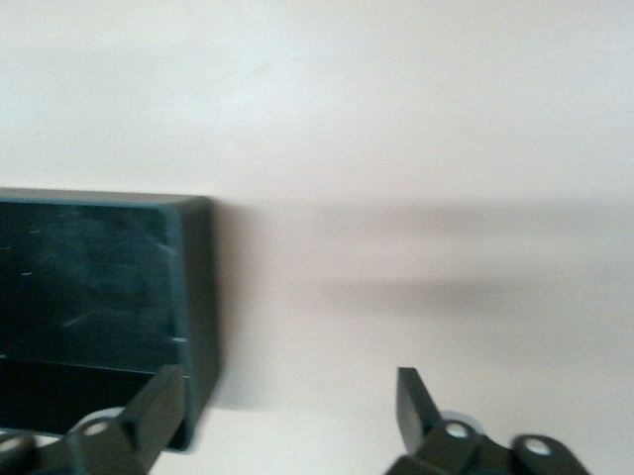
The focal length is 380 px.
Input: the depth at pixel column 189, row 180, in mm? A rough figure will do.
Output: 395 millimetres
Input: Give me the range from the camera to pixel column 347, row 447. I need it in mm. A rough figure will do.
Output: 455 millimetres
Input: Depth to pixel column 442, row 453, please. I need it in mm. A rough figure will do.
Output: 97 millimetres
